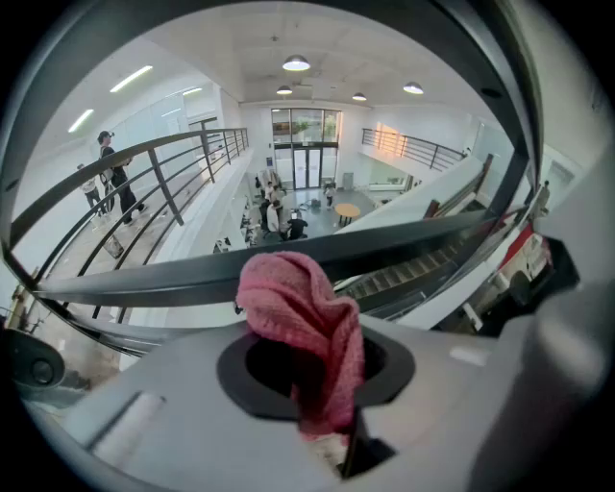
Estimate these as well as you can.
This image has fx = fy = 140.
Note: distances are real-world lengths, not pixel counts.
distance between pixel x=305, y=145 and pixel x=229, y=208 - 6.26 meters.
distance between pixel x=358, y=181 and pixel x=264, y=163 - 5.69 meters.
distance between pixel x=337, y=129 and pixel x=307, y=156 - 2.21 meters.
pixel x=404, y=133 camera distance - 4.26 meters.
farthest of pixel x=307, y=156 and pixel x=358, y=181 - Pixel x=358, y=181.
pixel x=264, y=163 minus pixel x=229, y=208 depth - 4.19 meters.
